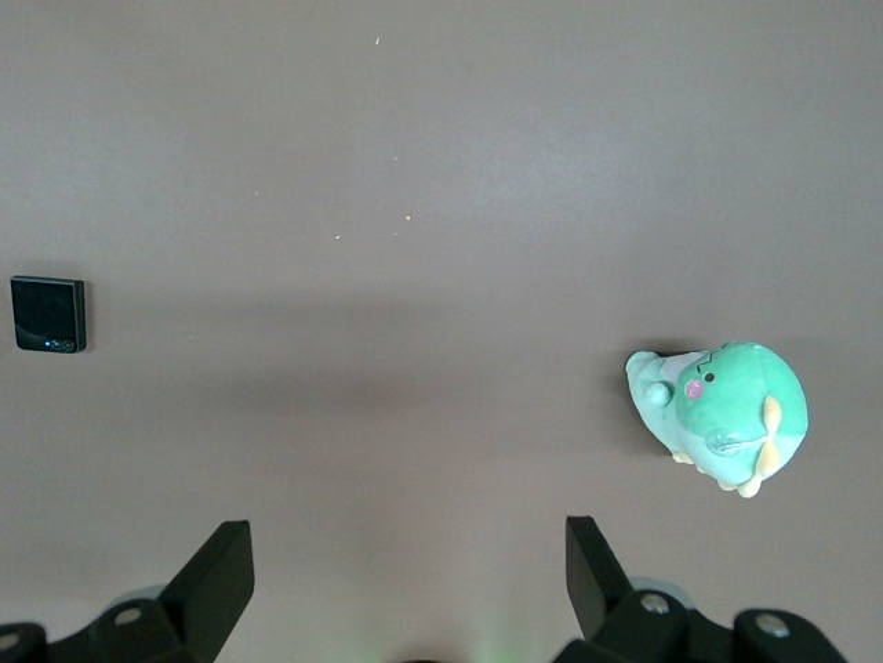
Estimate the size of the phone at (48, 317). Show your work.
Real size ≈ 8.4 cm
Edge pixels: (48, 278), (48, 351)
Apparent size = 351 - 278 = 73 px
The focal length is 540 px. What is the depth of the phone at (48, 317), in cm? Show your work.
Depth = focal length * real size / apparent size = 540 * 8.4 / 73 = 62.1 cm
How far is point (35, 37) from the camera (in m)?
0.554
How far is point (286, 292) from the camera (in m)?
0.599
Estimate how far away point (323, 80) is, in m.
0.555
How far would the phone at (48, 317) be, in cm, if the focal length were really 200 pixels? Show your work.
Depth = focal length * real size / apparent size = 200 * 8.4 / 73 = 23.0 cm
